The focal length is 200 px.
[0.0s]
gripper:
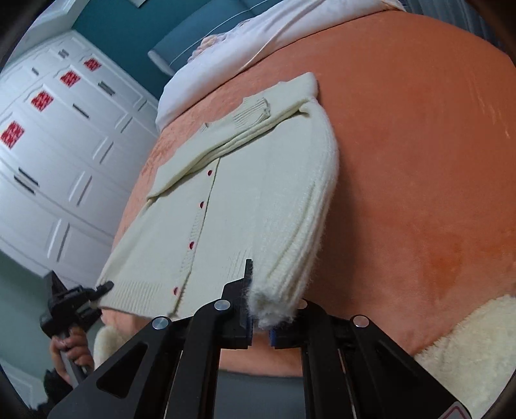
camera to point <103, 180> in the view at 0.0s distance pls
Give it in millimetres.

Point <103, 180> in the view at 0.0s appears at a camera distance of 1115 mm.

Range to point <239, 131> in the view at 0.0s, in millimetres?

Point <239, 131> in the view at 0.0s is at a depth of 357 mm.

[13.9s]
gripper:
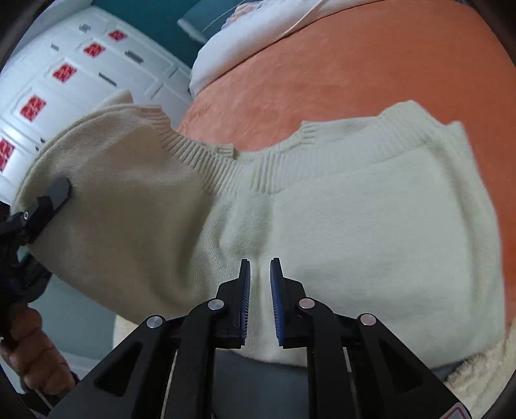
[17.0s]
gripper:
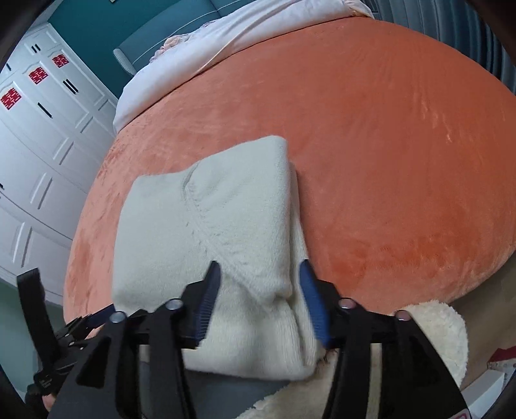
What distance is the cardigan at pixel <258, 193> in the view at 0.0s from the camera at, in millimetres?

The photo places the cardigan at pixel <258, 193> in the view at 0.0s at a depth of 253 mm.

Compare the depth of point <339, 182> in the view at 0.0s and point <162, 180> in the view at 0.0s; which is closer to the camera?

Of point <339, 182> in the view at 0.0s and point <162, 180> in the view at 0.0s, nearest the camera position is point <339, 182> in the view at 0.0s.

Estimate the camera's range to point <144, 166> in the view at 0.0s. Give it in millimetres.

The z-distance from the camera to point <144, 166> in the view at 0.0s is 820 mm.

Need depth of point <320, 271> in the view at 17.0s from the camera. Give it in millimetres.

The distance from the camera to point <320, 271> in the view at 17.0s comes out to 170 mm.

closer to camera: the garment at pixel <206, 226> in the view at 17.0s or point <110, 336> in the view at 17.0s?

Of the garment at pixel <206, 226> in the view at 17.0s and point <110, 336> in the view at 17.0s, nearest the camera position is point <110, 336> in the view at 17.0s.

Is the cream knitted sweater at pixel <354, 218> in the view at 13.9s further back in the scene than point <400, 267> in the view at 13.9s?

yes

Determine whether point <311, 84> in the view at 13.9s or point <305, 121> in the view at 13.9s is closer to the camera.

When point <311, 84> in the view at 13.9s and point <305, 121> in the view at 13.9s are compared by distance to the camera, the closer is point <305, 121> in the view at 13.9s.

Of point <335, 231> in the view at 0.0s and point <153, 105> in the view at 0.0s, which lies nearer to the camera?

For point <335, 231> in the view at 0.0s versus point <153, 105> in the view at 0.0s, closer to the camera is point <335, 231> in the view at 0.0s.

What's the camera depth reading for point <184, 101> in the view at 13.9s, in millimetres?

The photo places point <184, 101> in the view at 13.9s at a depth of 1569 mm.

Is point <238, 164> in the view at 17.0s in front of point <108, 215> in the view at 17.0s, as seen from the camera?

yes

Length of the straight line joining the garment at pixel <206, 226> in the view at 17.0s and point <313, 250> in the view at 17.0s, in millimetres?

The actual distance between the garment at pixel <206, 226> in the view at 17.0s and point <313, 250> in the view at 17.0s is close to 104 mm.

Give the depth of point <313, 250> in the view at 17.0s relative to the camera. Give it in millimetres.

The photo places point <313, 250> in the view at 17.0s at a depth of 181 mm.

